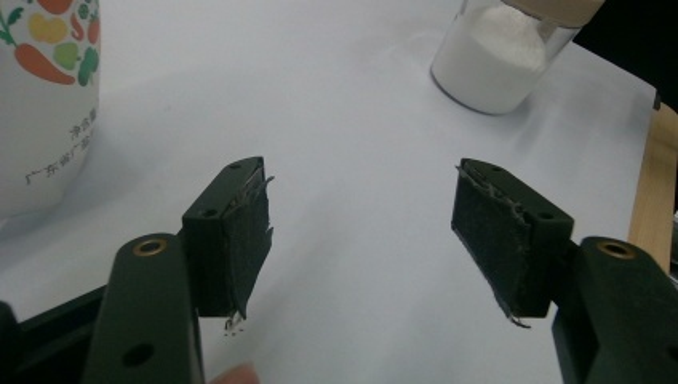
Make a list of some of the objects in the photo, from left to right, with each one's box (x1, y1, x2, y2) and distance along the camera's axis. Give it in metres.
1. white printed container: [0, 0, 101, 221]; 0.109 m
2. white printed container: [432, 0, 603, 114]; 0.238 m

